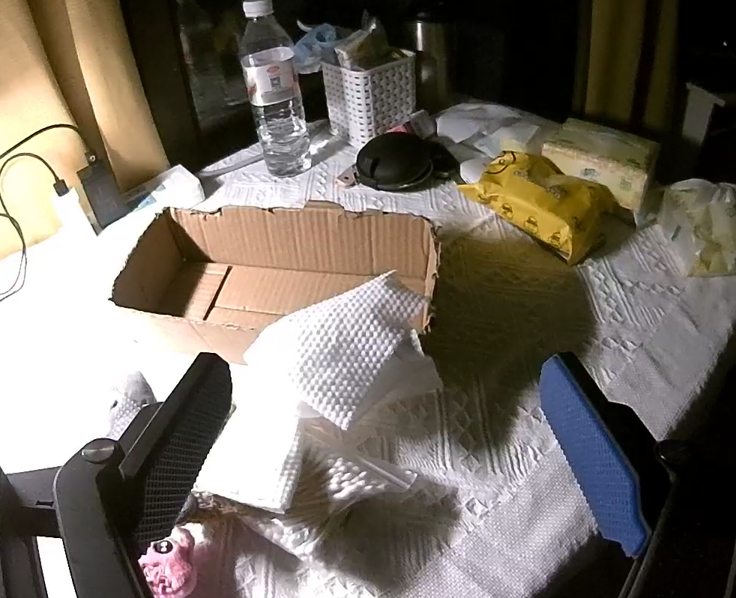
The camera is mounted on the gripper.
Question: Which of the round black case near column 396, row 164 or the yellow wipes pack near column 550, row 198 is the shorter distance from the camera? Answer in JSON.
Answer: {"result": "yellow wipes pack"}

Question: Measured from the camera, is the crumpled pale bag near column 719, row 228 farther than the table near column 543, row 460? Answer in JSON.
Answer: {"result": true}

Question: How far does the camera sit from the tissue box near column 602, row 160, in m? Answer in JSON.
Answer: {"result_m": 0.411}

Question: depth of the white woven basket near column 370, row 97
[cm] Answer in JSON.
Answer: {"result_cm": 52.9}

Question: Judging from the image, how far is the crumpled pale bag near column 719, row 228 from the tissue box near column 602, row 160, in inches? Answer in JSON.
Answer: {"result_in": 5.7}

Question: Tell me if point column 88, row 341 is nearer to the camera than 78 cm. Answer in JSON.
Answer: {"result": true}

